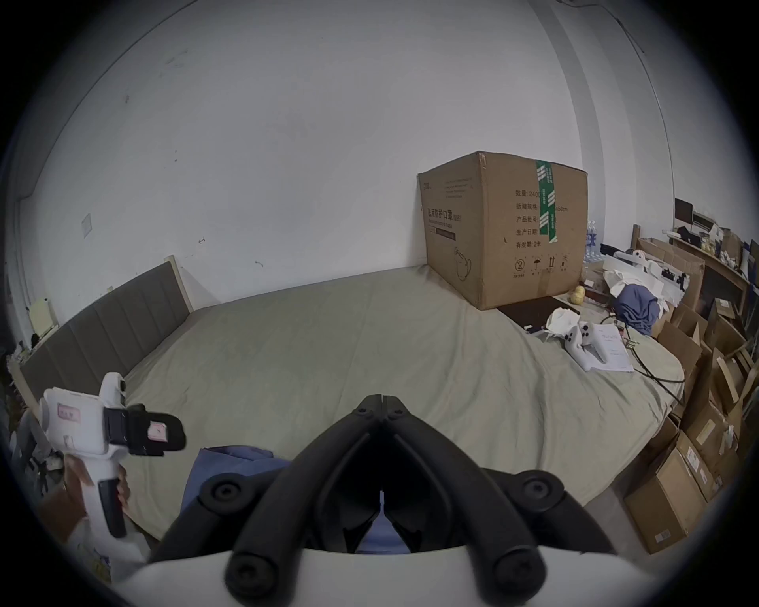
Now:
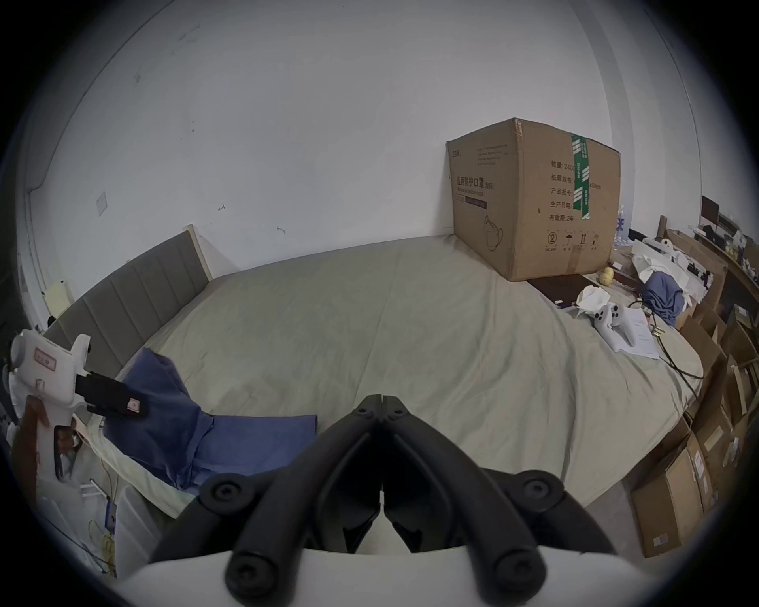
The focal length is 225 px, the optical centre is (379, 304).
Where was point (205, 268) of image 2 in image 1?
[186, 300]
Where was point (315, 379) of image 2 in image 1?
[293, 413]
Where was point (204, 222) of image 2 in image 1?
[185, 253]
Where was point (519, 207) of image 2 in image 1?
[485, 238]
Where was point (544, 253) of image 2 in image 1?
[513, 280]
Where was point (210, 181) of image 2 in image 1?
[192, 212]
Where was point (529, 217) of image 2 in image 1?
[495, 247]
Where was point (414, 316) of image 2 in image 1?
[386, 350]
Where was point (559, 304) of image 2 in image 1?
[528, 329]
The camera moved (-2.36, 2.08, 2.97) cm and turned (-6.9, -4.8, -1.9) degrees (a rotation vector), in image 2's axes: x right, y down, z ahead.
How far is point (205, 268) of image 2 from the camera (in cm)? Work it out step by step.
Same point in image 1: (186, 300)
Lens distortion: too large to triangulate
Estimated depth ~ 113.3 cm
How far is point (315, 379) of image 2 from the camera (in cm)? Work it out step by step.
Same point in image 1: (293, 413)
Lens distortion: too large to triangulate
Estimated depth ~ 41.3 cm
